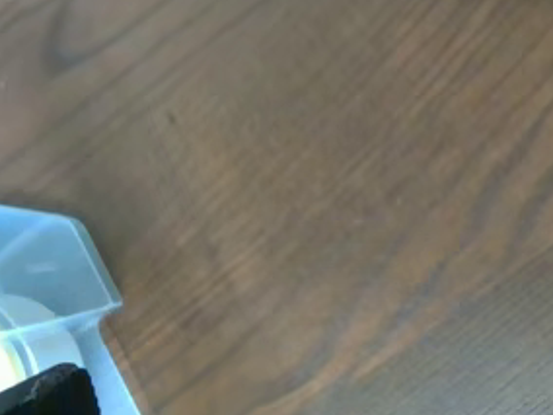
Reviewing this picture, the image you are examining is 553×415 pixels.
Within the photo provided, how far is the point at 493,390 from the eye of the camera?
0.942 feet

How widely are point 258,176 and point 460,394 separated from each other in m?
0.153

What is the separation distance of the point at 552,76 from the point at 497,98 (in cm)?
2.7

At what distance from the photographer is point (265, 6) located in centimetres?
34.6

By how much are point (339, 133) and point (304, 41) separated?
0.054 metres

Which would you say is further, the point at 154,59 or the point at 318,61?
the point at 154,59

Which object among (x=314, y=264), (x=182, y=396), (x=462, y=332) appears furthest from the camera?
(x=182, y=396)

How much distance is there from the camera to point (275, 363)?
0.338m

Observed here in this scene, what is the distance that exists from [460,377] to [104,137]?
0.242m

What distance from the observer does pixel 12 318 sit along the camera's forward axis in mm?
335

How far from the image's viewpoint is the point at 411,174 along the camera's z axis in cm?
30.8

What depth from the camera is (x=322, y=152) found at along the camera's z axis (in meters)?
0.329

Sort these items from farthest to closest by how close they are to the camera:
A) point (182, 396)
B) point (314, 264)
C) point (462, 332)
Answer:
point (182, 396) > point (314, 264) > point (462, 332)

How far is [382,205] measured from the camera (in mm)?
314

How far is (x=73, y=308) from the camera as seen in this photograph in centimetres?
36.6

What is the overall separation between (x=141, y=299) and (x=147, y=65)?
133mm

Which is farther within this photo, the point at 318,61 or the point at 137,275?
the point at 137,275

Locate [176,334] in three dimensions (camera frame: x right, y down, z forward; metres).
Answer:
(-0.053, 0.070, 0.365)

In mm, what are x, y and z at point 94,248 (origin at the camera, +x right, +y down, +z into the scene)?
(-102, 23, 390)

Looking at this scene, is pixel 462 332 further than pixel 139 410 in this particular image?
No

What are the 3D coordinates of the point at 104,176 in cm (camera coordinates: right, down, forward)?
(-9.7, -1.8, 38.9)

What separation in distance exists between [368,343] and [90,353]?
0.159m

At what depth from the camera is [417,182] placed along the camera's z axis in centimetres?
30.6
